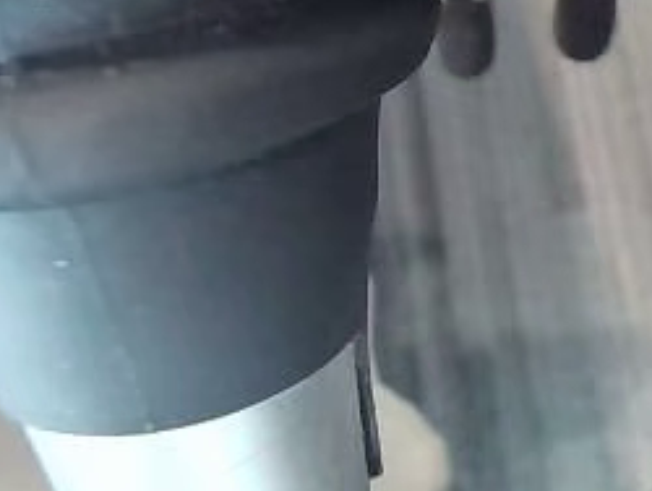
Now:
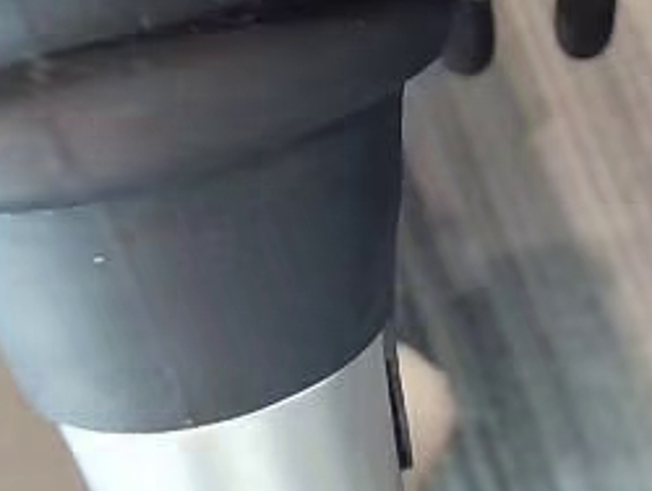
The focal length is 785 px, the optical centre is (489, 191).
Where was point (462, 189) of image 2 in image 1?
[485, 252]
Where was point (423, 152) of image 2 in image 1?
[455, 209]
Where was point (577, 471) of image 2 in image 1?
out of view
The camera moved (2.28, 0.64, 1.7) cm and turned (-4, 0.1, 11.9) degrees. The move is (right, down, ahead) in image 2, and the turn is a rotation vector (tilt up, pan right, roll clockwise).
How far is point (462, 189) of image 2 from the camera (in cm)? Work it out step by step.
Match in image 1: (485, 252)
Lens distortion: small
Without the rotation = (485, 252) rotated by (4, -0.1, -11.9) degrees = (491, 197)
Shift in x = 491 - 462 = 29 px
Pixels from centre = 491 - 489 = 2 px
Depth = (focal length × move right - pixels from centre × move ahead) / shift = (785 × 2.28 - 2 × 1.7) / 29 = (1789.8 - 3.4) / 29 = 1786.4 / 29 = 61.6 cm
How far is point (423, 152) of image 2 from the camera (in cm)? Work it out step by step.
Match in image 1: (455, 209)
Lens distortion: small
Without the rotation = (455, 209) rotated by (4, -0.1, -11.9) degrees = (452, 161)
Shift in x = 452 - 423 = 29 px
Pixels from centre = 452 - 489 = -37 px
Depth = (focal length × move right - pixels from centre × move ahead) / shift = (785 × 2.28 - (-37) × 1.7) / 29 = (1789.8 - (-62.9)) / 29 = 1852.7 / 29 = 63.9 cm
